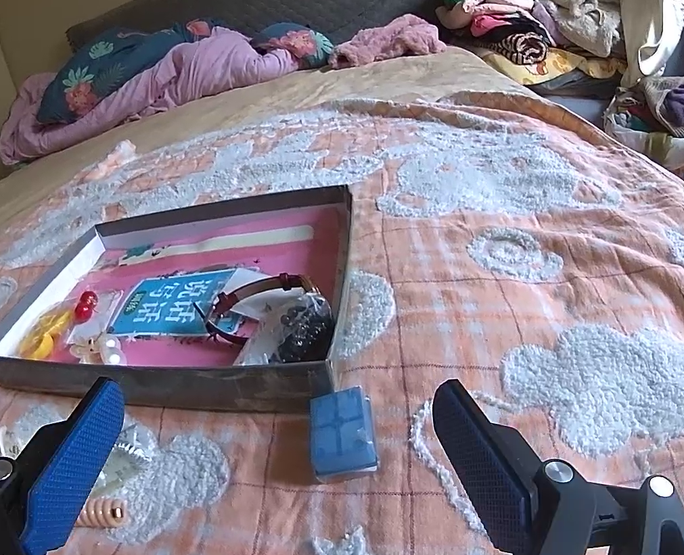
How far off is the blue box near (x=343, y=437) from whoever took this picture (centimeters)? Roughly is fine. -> 19 cm
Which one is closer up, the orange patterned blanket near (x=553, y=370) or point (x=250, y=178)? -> The orange patterned blanket near (x=553, y=370)
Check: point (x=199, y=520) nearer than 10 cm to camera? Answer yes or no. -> No
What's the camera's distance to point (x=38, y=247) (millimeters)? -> 491 mm
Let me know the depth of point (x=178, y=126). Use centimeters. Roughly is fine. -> 106 cm
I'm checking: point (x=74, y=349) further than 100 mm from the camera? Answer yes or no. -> Yes
